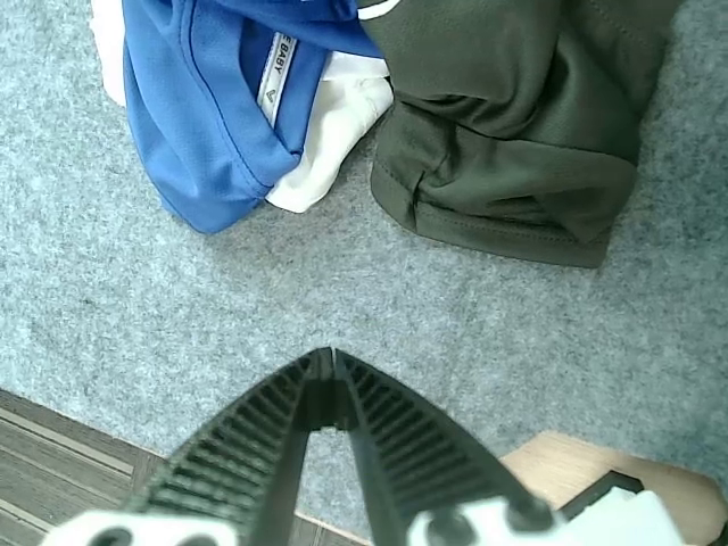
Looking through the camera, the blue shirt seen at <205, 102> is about 8.8 in away.
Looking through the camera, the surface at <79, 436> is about 47.4 in away.
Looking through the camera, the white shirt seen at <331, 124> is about 9.2 in away.
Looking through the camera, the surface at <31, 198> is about 12.3 in away.
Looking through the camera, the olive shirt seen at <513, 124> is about 8.3 in away.
